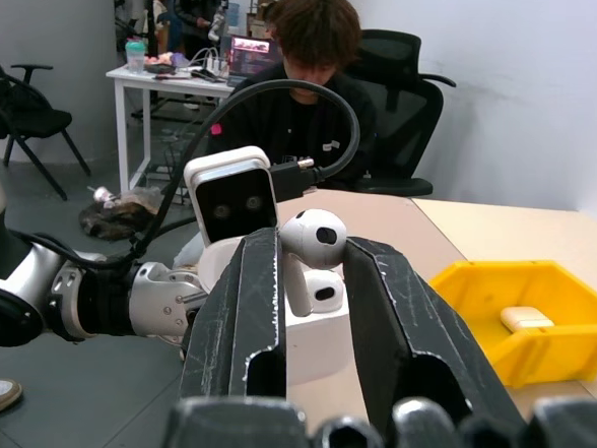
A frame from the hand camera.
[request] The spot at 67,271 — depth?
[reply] The spot at 67,271 sits about 29.6 centimetres away.
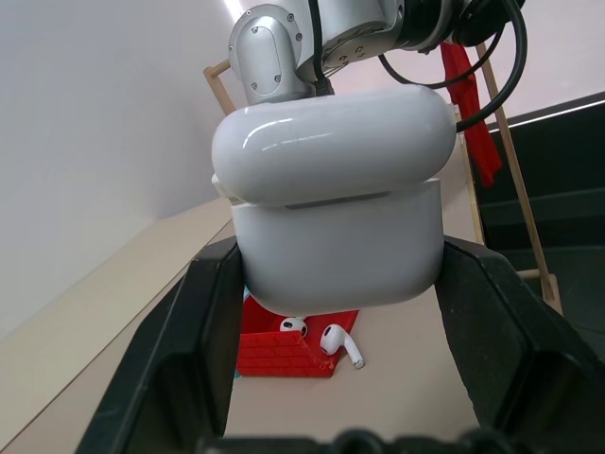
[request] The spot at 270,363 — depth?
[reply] The spot at 270,363 sits about 22.4 centimetres away.
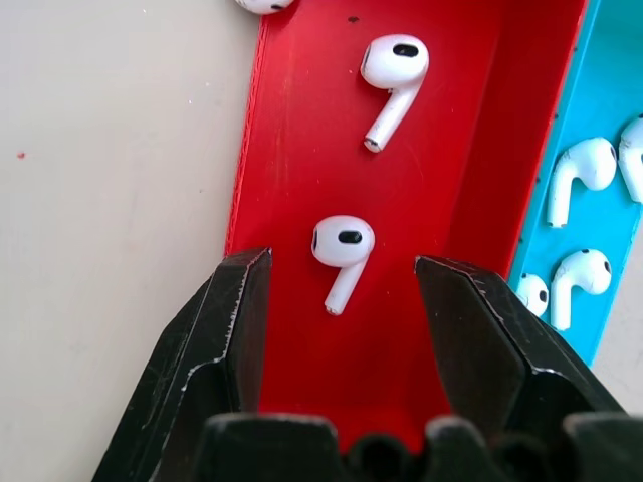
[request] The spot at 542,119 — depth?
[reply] The spot at 542,119 sits about 9.8 centimetres away.
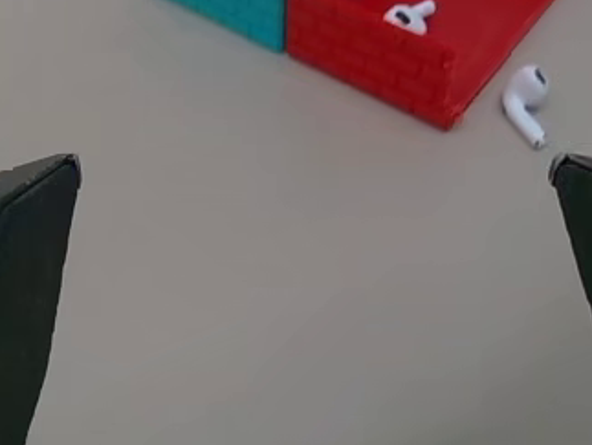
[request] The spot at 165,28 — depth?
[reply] The spot at 165,28 sits about 27.9 centimetres away.
